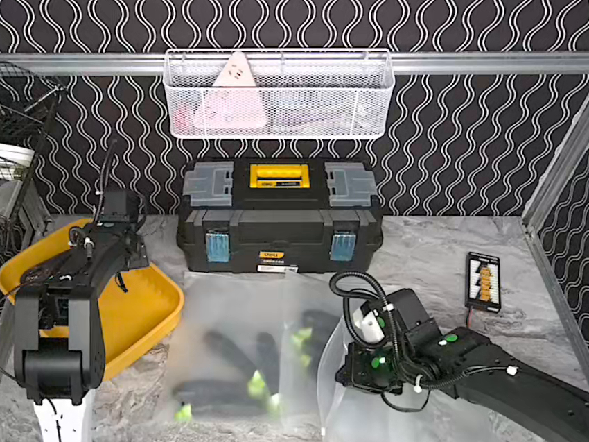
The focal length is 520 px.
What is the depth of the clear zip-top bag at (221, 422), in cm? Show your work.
Real span ≈ 20.3 cm
Edges: (163, 418), (279, 425)
Span in pixels = sqrt((279 - 163)^2 + (425 - 418)^2) = 116 px
Depth = focal length * real span / span in pixels = 520 * 20.3 / 116 = 91.0 cm
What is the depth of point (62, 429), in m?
0.623
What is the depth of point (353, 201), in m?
1.021
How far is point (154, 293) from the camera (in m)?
1.094
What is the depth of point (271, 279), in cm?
111.0
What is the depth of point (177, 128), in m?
0.927
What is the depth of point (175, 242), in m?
1.054
